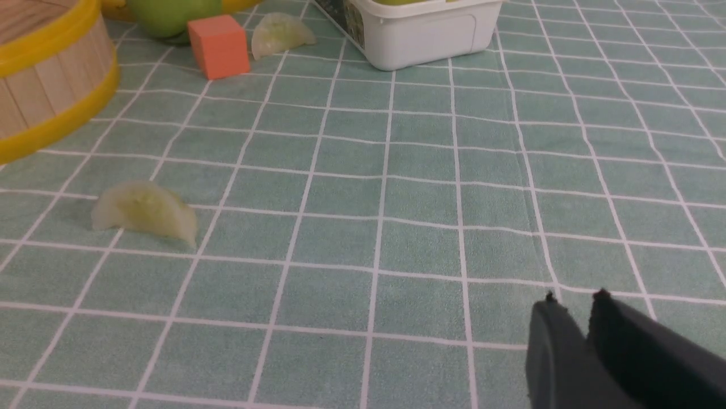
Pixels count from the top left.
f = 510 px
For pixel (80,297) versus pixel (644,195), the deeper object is pixel (644,195).
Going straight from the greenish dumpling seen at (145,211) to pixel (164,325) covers seven centimetres.
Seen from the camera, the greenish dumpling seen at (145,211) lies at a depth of twenty-nine centimetres.
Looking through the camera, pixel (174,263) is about twenty-eight centimetres away.
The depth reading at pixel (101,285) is twenty-seven centimetres.
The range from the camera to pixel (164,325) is twenty-five centimetres.
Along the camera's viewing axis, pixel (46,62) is thirty-three centimetres out.
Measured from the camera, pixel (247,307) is twenty-six centimetres away.
